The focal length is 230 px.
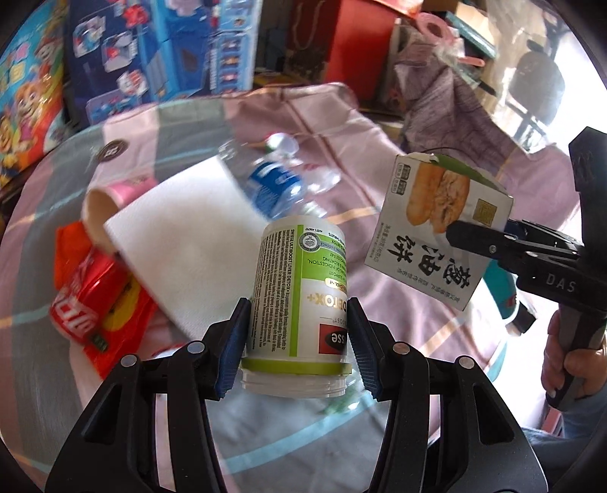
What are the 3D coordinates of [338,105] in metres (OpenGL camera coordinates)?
(0.091, 0.308, -0.438)

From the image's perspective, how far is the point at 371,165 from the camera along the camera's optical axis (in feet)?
1.207

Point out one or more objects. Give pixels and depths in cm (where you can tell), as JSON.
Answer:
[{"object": "red soda can", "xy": [83, 299]}, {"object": "white paper towel", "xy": [182, 242], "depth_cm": 18.3}, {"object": "paper cup", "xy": [99, 212], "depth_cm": 17.9}, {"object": "red wrapper", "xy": [113, 334], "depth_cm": 16.0}, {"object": "blue label", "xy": [273, 182], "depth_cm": 24.1}, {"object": "white-and-green supplement jar", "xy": [303, 296], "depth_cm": 9.8}]

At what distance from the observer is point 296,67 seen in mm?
649

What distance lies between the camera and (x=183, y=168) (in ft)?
1.047

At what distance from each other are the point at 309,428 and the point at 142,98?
1.995 ft

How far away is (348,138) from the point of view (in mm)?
378

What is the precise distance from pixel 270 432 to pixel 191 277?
0.148 m

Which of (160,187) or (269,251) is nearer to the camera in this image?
(269,251)

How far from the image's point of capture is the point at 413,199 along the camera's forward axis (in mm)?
144

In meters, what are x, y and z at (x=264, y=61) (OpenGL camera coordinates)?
(-0.124, 0.724, -0.693)

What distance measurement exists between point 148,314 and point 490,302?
424 mm

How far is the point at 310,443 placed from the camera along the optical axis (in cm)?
14.6

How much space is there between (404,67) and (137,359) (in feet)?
2.347

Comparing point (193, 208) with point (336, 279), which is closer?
point (336, 279)

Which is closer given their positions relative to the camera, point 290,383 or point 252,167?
point 290,383

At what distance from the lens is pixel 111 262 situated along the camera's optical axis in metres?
0.163

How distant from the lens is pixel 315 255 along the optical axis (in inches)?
4.25
